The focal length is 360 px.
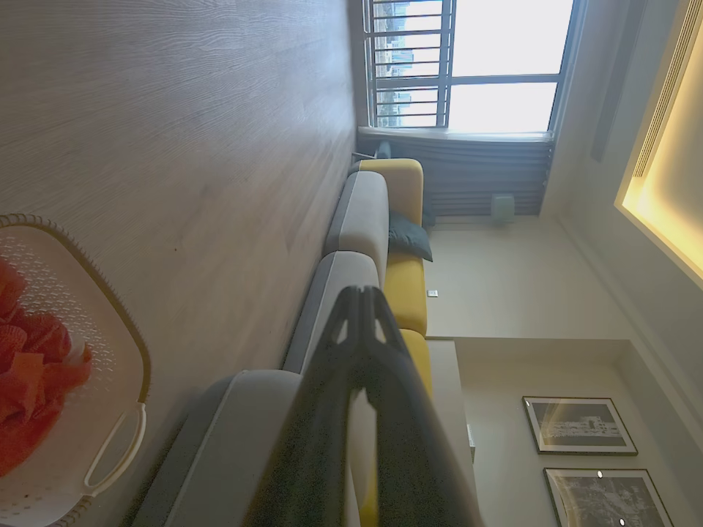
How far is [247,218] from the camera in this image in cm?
118.0

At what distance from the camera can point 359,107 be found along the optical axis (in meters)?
3.700

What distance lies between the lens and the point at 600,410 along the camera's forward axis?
2.628 meters

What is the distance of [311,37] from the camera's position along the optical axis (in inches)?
77.58

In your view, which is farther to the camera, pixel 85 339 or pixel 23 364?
pixel 85 339

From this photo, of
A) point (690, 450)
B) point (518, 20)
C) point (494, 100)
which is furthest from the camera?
point (494, 100)

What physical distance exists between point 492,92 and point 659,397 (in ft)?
10.231

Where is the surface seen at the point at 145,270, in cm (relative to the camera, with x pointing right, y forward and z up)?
(-40.3, 72.1, -1.4)

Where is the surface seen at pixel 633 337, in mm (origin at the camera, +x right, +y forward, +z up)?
(2266, 2744, -596)

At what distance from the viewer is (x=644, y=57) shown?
9.432 feet

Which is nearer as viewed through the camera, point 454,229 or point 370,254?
point 370,254

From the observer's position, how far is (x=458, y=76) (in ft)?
11.751

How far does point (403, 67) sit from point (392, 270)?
2251 millimetres

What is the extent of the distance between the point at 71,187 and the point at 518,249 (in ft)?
12.741

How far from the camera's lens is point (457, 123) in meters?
3.864

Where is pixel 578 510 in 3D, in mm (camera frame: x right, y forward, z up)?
(1391, 2118, -1526)

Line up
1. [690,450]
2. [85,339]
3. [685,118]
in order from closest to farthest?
[85,339] < [690,450] < [685,118]

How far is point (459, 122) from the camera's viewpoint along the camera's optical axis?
12.667 ft

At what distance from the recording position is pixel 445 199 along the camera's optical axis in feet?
13.656

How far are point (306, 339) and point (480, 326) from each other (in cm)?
184.9

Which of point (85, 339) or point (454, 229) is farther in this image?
point (454, 229)

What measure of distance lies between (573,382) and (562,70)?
9.734 feet

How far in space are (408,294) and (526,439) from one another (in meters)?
1.311
